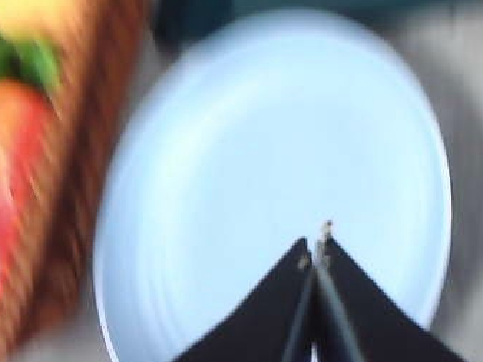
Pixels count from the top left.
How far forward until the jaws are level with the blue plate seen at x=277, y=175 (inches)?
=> 7.5 inches.
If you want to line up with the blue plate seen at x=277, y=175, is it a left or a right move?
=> Left.
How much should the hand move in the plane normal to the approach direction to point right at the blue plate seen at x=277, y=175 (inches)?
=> 0.8 inches to the left, 2.7 inches down.
